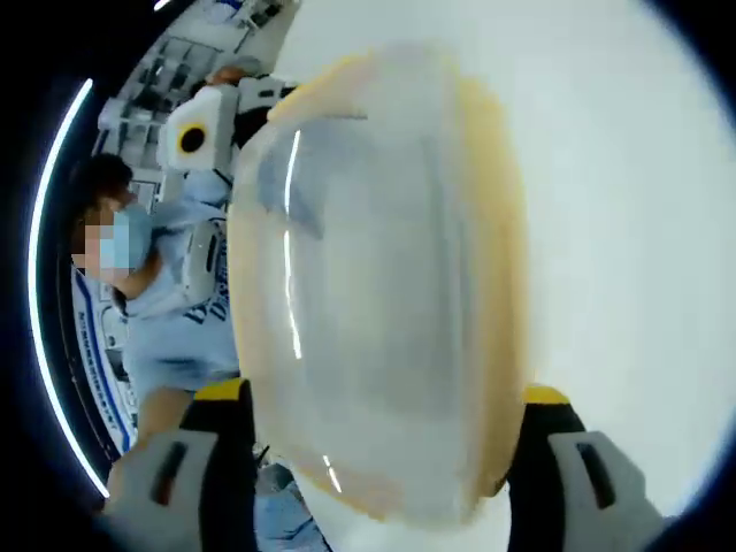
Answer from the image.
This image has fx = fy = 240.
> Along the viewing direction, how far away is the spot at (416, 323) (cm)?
15.2 cm
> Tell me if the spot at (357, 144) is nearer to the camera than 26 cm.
yes
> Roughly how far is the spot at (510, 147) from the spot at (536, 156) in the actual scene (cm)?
1.7 cm
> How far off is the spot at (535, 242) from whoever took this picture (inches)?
4.4 in
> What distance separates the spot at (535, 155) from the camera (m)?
0.107 m
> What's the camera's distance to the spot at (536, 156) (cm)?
10.6 cm
